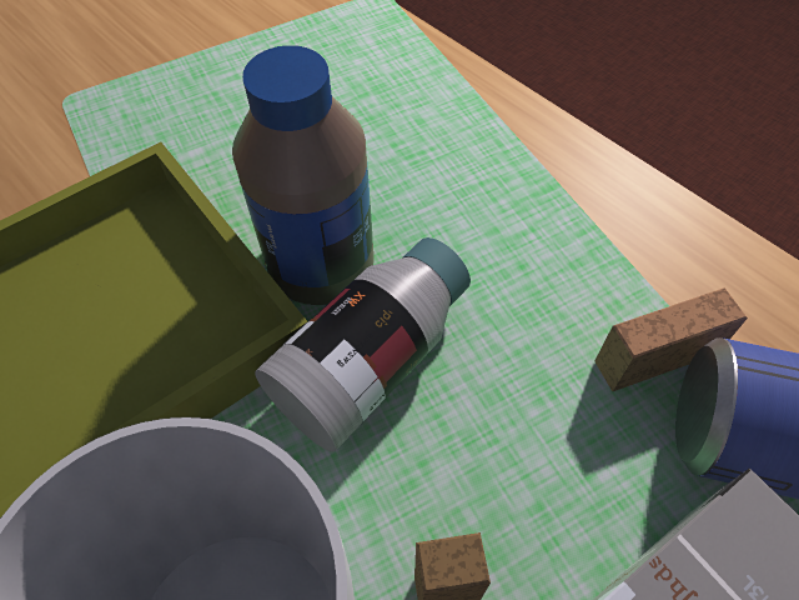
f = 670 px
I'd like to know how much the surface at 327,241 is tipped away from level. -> around 90°
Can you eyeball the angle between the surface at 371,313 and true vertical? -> around 84°
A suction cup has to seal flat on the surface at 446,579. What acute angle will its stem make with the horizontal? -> around 89°
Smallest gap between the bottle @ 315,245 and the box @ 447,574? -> around 5.0 inches
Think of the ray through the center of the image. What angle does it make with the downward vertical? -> around 32°
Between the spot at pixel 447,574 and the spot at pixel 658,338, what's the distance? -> around 5.1 inches
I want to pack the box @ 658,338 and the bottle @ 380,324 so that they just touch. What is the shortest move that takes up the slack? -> around 2.4 inches
